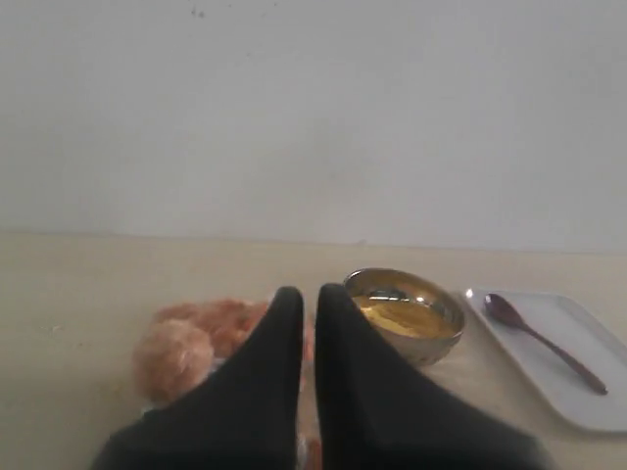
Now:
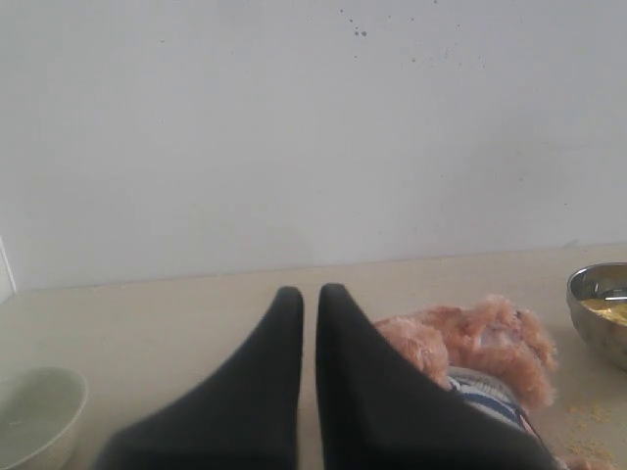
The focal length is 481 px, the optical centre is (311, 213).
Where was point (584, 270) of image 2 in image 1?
[358, 272]
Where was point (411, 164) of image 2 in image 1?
[234, 152]
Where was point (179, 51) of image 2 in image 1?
out of view
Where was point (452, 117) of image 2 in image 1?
[276, 115]
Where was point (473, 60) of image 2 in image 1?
[302, 67]
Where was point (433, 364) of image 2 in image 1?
[194, 365]
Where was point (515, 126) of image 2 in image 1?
[330, 135]
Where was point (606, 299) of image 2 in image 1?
[371, 298]
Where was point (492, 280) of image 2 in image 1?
[289, 270]
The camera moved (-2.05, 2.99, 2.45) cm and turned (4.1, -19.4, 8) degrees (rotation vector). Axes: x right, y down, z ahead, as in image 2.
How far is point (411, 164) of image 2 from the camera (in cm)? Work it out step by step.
Same point in image 1: (234, 152)
Lens distortion: small
Corrected for the turn = (234, 152) rotated by (-4.1, 19.4, -8) degrees = (393, 187)
Parallax in y = 187 − 164 = 23 px
Pixels from centre = 187 − 213 = -26 px
Depth = (focal length × move down − pixels from centre × move ahead) ÷ parallax = (481 × 2.99 − (-26) × 2.45) ÷ 23 = (1438.19 − (-63.7)) ÷ 23 = 1501.89 ÷ 23 = 65.3 cm
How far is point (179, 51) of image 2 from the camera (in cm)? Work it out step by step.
Same point in image 1: out of view, so can't triangulate
Depth by eye ≈ 58.9 cm
